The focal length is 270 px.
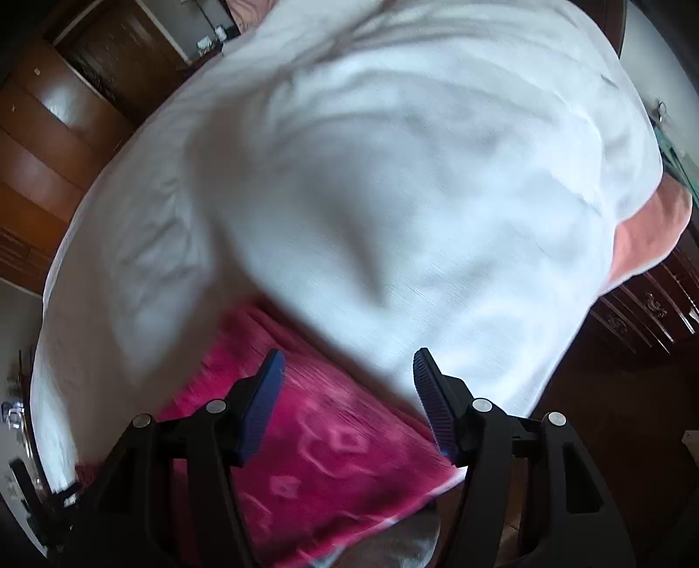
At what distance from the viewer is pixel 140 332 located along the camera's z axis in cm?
25.4

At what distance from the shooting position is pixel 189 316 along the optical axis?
253 millimetres

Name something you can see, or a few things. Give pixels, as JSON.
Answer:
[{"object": "white sheet", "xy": [393, 196]}, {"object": "orange pillow", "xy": [651, 231]}]

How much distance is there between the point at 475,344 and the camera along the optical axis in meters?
0.199

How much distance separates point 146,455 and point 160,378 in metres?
0.274

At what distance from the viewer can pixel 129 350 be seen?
0.254 m

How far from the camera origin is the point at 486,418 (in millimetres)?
64

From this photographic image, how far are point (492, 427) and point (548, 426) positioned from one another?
0.064 feet

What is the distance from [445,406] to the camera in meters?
0.076

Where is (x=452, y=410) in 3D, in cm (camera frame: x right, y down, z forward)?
(3.1, 3.5, 7.2)

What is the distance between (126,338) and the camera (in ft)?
0.842

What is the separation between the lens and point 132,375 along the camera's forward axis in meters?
0.255

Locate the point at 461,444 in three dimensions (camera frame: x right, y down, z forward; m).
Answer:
(0.030, 0.041, 0.061)

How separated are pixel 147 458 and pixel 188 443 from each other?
0.014 m

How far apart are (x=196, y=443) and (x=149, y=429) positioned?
1.8cm
